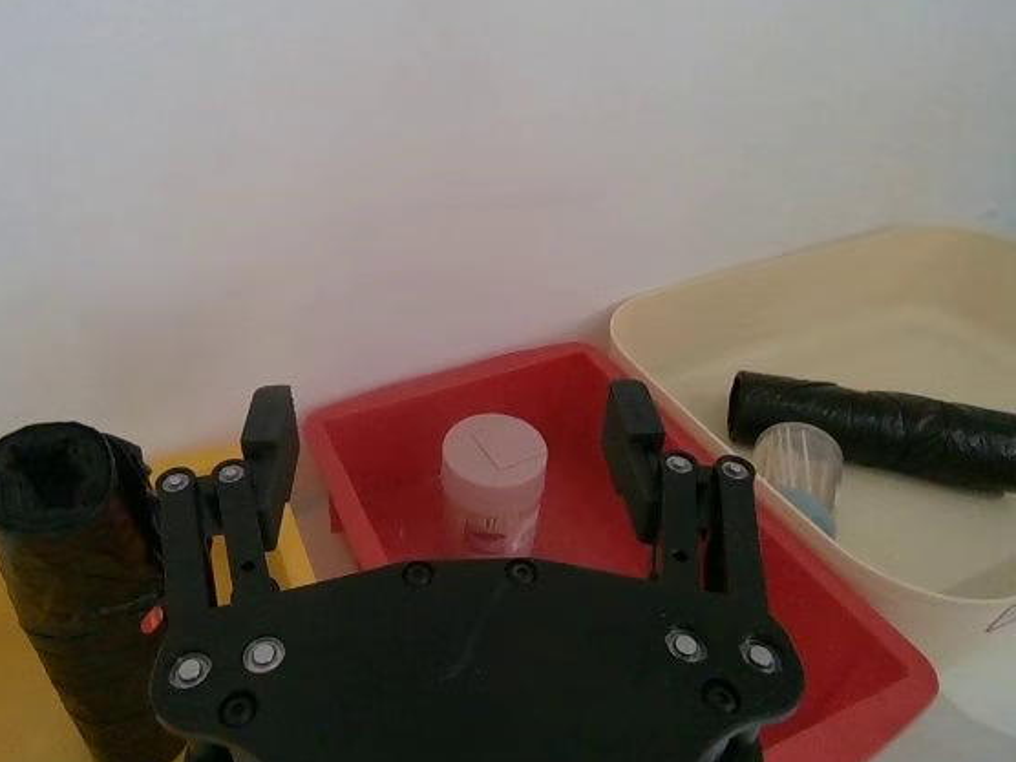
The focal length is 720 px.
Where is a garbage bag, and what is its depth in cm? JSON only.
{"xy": [932, 439], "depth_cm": 41.5}
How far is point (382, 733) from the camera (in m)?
0.098
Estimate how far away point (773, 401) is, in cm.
44.6
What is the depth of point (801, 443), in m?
0.421
